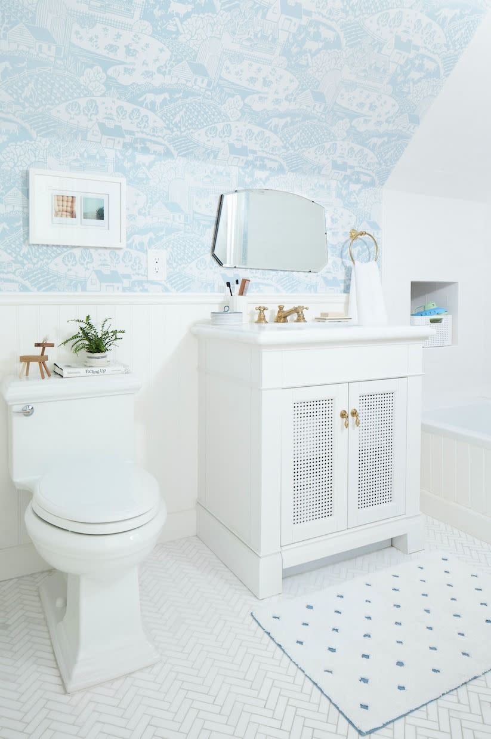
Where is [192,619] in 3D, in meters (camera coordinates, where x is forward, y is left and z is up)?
(1.73, 0.17, -0.82)

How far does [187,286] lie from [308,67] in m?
0.98

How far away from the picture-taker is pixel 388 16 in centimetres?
193

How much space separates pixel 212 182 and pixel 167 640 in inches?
70.2

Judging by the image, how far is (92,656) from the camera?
1464 mm

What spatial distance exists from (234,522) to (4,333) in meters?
1.12

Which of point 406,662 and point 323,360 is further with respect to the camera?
point 323,360

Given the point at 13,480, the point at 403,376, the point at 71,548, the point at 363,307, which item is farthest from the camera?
the point at 363,307

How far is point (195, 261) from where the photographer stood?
2273mm

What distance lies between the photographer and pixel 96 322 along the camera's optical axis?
6.90ft

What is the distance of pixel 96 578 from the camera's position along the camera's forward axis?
1.45 metres

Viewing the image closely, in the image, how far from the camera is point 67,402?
1802mm

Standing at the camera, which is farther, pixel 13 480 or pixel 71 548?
pixel 13 480

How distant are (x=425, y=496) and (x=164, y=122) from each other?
206 cm

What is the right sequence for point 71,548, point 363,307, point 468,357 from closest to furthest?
point 71,548, point 363,307, point 468,357

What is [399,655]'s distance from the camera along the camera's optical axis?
1528 mm

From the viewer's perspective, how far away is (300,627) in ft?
5.49

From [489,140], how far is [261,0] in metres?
1.57

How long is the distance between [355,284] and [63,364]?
1423 mm

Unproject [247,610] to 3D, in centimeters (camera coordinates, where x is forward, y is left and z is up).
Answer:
(178, -1, -82)

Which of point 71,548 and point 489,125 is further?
point 489,125

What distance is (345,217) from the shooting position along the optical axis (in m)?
2.65

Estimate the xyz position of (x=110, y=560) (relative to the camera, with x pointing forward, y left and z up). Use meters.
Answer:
(1.35, 0.35, -0.49)
